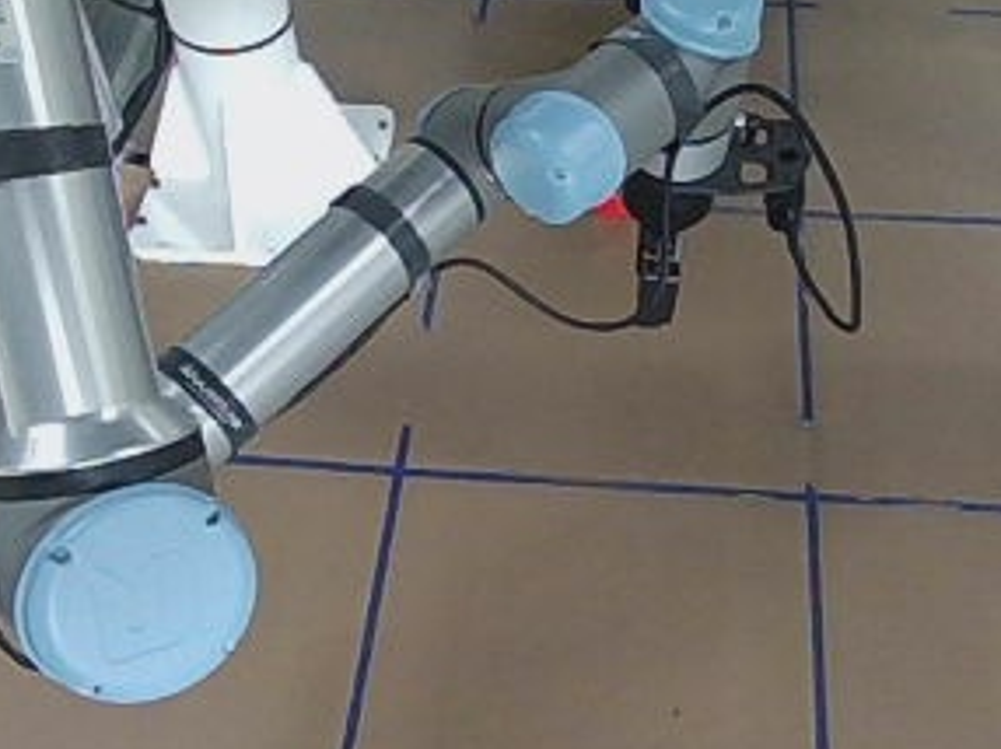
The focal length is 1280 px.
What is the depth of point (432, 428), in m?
1.29
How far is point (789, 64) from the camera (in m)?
1.63
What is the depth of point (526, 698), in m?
1.12
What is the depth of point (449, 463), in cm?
126.3
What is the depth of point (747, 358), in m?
1.34
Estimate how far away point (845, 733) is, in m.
1.10
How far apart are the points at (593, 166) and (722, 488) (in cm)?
52.2
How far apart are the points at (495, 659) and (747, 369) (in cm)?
42.4
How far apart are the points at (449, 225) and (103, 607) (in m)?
0.38
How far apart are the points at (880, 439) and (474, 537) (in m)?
0.42
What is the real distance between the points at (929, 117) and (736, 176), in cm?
76.1
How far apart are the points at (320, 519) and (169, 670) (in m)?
0.57
